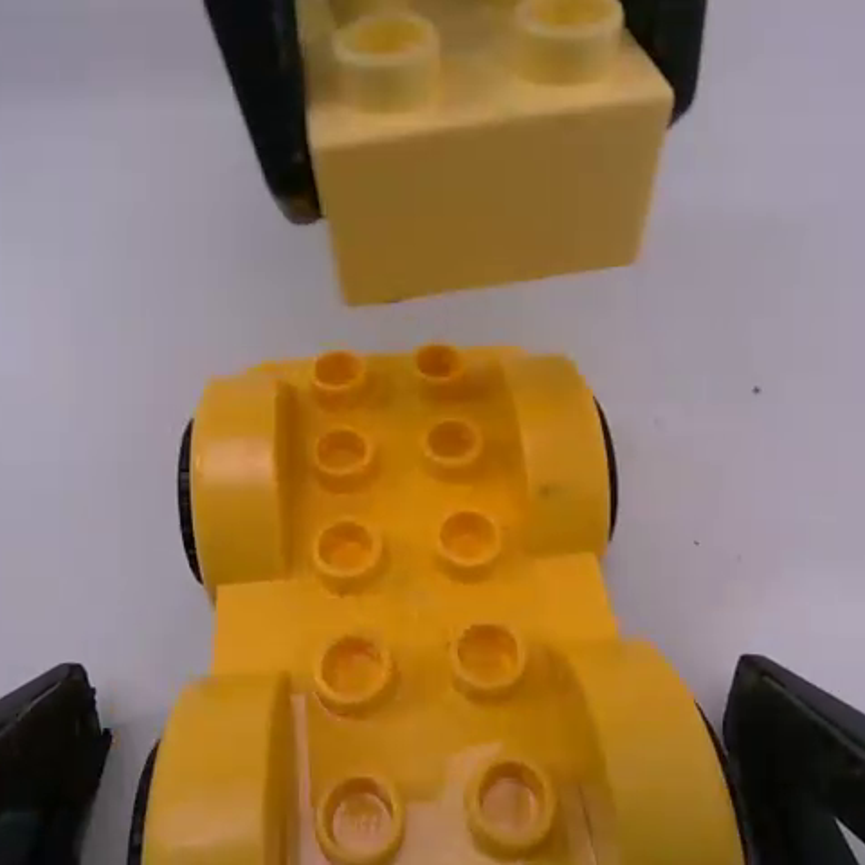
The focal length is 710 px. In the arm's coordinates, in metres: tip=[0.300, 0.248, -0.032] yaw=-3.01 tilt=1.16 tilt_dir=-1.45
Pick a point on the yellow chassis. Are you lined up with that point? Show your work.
Yellow chassis: pixel (408, 593)
Going straight down, the gripper lands at: (412, 699)
Offset right in the image ≈ -0.001 m
Offset up in the image ≈ 0.010 m
Image right, in the arm's axes = (cos(yaw), sin(yaw)) = (cos(-3.01), sin(-3.01)) = (-0.991, -0.131)
Image up, in the arm's axes = (-sin(yaw), cos(yaw)) = (0.131, -0.991)
Move = offset right × image right + offset up × image up = -0.001 × (-0.991, -0.131) + 0.010 × (0.131, -0.991) = (0.002, -0.010) m
New position = tip + move = (0.300, 0.248) + (0.002, -0.010) = (0.302, 0.238) m
Distance to move = √(0.002² + (-0.010)²) = 0.010 m
Lined up (within 0.02 m)? 0.010 < 0.02, so yes
